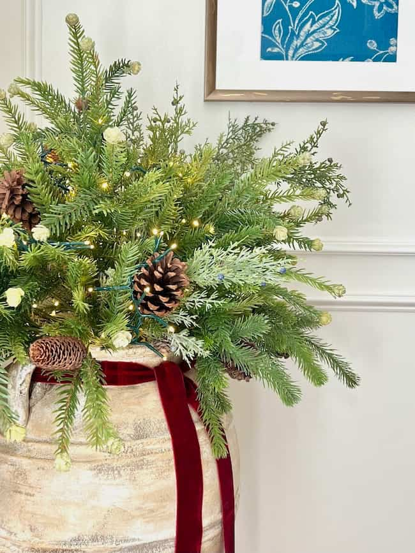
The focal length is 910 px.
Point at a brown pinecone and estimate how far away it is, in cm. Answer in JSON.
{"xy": [161, 284], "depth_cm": 108.9}
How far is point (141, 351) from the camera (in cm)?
117.3
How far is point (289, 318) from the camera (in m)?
1.26
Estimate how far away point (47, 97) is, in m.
1.24
